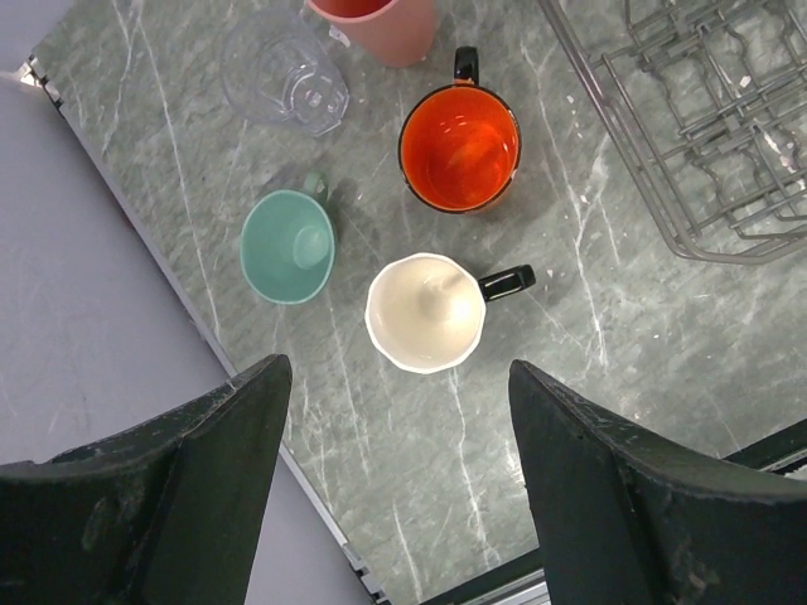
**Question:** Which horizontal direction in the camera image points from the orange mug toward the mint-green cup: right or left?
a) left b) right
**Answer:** a

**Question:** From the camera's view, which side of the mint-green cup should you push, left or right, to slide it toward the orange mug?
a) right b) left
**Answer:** b

